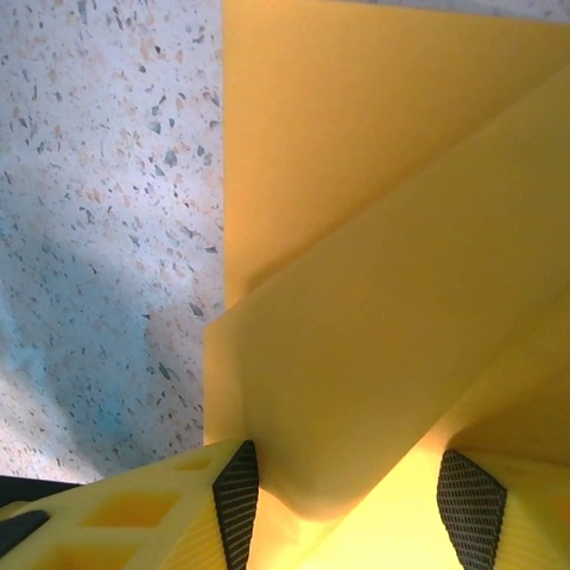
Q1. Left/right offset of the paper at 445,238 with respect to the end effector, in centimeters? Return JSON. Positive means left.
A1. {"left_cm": -1.3}

